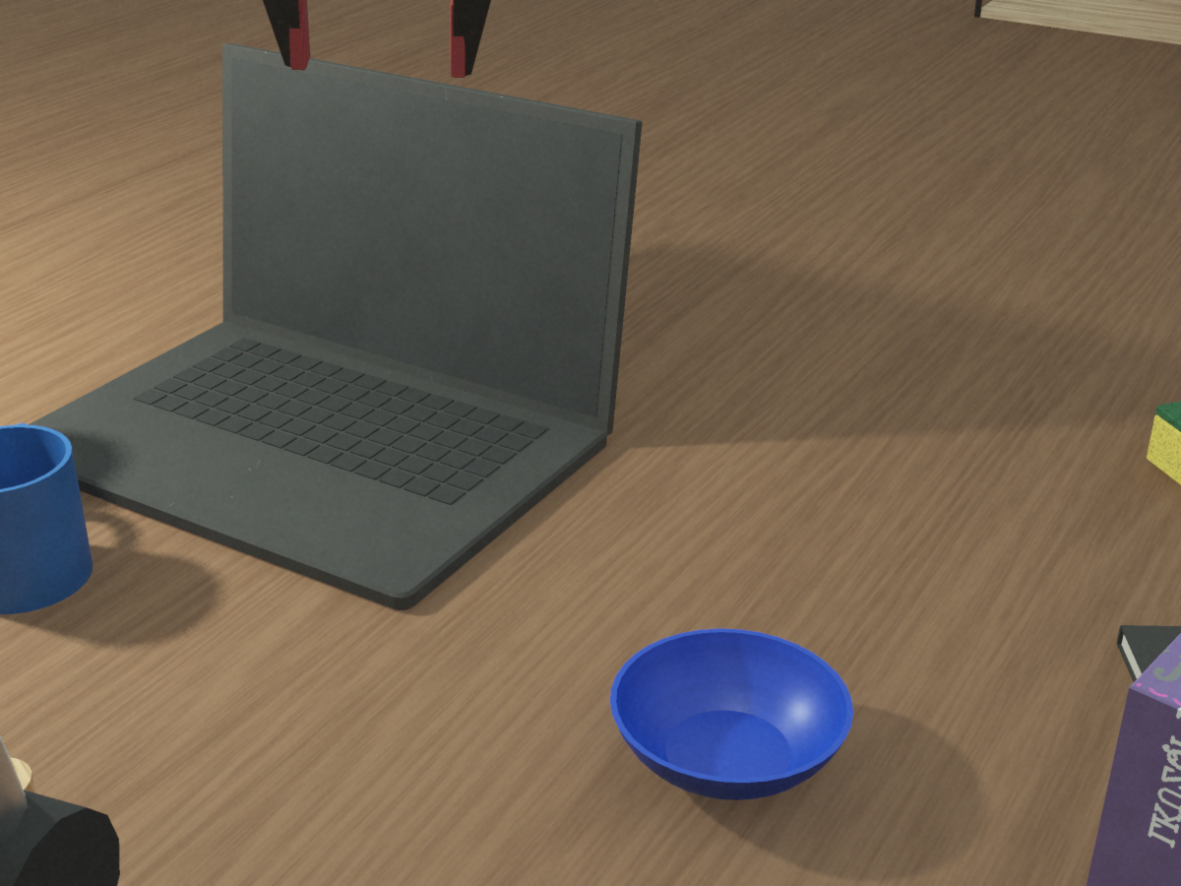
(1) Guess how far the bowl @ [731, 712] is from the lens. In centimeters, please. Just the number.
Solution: 79.6
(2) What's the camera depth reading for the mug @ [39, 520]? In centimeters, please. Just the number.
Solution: 85.6
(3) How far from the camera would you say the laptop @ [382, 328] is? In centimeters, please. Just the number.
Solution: 110.4
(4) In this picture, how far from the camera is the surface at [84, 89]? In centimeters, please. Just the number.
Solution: 172.8
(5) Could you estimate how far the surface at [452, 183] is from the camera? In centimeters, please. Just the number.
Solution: 103.9
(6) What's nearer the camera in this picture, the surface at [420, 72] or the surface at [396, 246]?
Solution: surface at [396, 246]
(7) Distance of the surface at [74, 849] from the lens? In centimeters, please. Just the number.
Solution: 52.1
